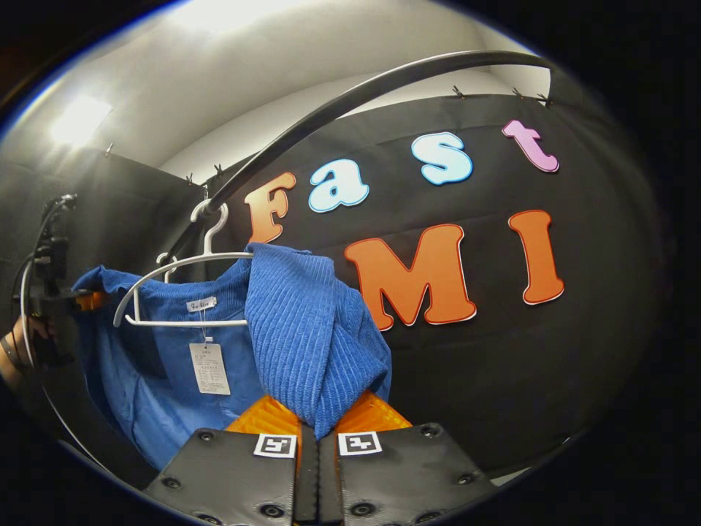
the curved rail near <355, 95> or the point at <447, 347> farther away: the point at <447, 347>
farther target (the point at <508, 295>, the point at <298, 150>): the point at <298, 150>
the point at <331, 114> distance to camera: 16.6 centimetres
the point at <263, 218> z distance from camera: 102.3 centimetres
